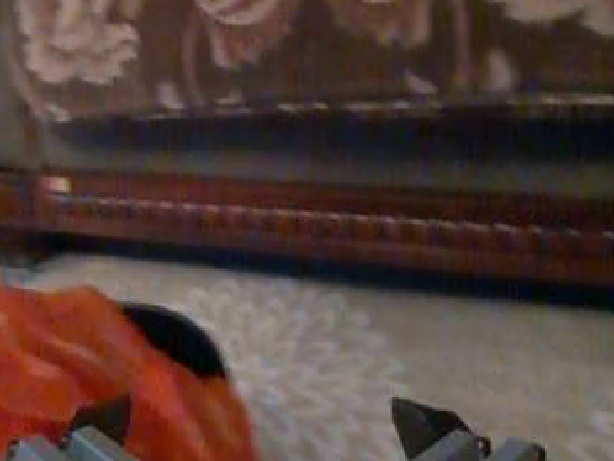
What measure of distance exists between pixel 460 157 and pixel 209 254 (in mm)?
471

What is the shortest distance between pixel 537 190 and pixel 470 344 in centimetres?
18.2

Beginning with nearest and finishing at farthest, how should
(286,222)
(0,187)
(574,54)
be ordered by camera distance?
1. (574,54)
2. (286,222)
3. (0,187)

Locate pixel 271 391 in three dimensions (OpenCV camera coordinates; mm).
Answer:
(-51, 166, 753)

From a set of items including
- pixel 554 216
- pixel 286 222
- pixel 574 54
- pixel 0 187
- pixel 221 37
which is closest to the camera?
pixel 574 54

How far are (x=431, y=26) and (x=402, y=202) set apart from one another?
21.7 centimetres

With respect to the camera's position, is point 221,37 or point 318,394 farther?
point 318,394

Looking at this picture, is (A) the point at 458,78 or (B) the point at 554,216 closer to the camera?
(A) the point at 458,78

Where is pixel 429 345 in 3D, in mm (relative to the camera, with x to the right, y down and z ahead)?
(171, 123, 812)

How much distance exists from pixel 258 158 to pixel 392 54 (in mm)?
258

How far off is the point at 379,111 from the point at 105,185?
0.48 metres

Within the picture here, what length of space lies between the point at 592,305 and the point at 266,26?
566mm

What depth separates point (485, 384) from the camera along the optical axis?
753 mm

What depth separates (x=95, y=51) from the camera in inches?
27.90

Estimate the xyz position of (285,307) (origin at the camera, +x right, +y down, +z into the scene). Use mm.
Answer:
(-39, 93, 893)

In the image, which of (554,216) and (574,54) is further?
(554,216)

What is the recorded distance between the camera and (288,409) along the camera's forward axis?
72.8 centimetres

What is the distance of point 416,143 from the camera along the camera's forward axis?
754 millimetres

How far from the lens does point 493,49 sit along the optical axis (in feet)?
1.99

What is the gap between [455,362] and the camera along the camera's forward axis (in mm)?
783

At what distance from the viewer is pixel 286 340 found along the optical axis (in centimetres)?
83.3

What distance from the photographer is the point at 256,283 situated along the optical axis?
0.94 meters

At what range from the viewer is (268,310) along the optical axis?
88.4cm
